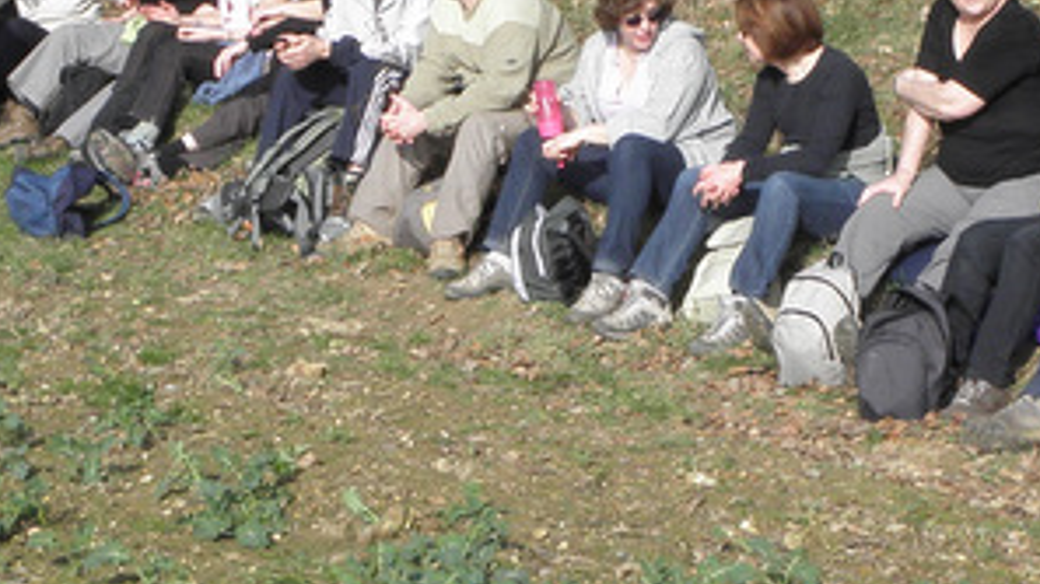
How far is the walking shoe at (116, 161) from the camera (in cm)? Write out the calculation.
Edges: (82, 152), (153, 152)
Real span across the line of sight ≈ 28.4 cm
Apparent span = 153 − 82 = 71 px
Focal length ≈ 2350 px
Depth = focal length × real span / apparent span = 2350 × 28.4 / 71 = 940.0 cm
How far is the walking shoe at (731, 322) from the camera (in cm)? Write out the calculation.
Edges: (690, 345), (771, 345)
Real span across the line of sight ≈ 25.1 cm
Apparent span = 771 − 690 = 81 px
Depth = focal length × real span / apparent span = 2350 × 25.1 / 81 = 728.2 cm
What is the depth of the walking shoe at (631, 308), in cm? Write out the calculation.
Edges: (652, 286), (605, 338)
Real span across the line of sight ≈ 22.8 cm
Apparent span = √((652 − 605)² + (338 − 286)²) = 70 px
Depth = focal length × real span / apparent span = 2350 × 22.8 / 70 = 765.4 cm
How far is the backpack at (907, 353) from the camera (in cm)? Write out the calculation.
Edges: (902, 288), (902, 421)
Real span across the line of sight ≈ 37.4 cm
Apparent span = 421 − 288 = 133 px
Depth = focal length × real span / apparent span = 2350 × 37.4 / 133 = 660.8 cm
